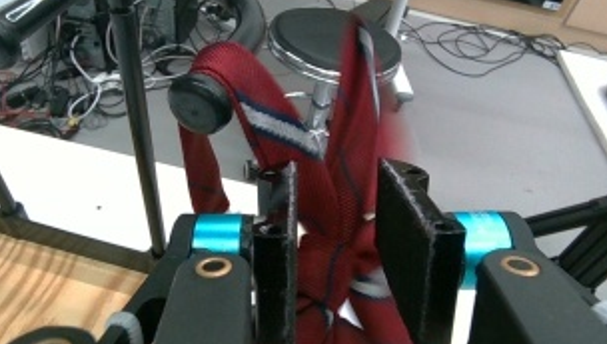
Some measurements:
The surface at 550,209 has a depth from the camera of 1.35 m.
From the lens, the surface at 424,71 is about 1.84 m away.
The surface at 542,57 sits 2.14 m from the camera.
